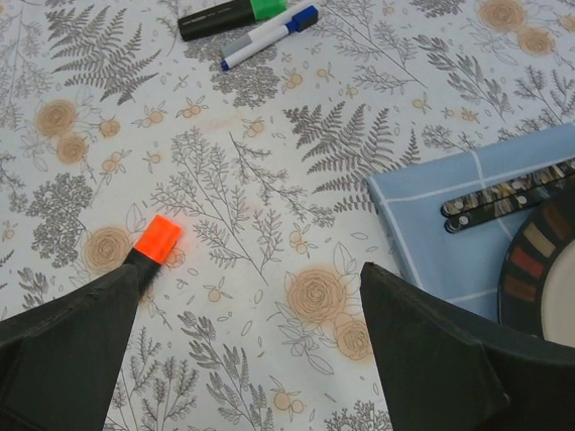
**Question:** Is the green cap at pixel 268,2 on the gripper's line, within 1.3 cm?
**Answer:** No.

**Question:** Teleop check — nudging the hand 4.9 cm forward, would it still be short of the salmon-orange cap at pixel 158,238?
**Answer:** Yes.

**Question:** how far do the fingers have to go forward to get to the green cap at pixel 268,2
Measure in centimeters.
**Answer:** Projected onto the approach axis, the distance from the fingertips to the green cap at pixel 268,2 comes to 31.7 cm.

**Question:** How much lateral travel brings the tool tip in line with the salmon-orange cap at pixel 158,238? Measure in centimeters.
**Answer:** I need to move sideways to line up with the salmon-orange cap at pixel 158,238, and the move is 7.1 cm to the left.

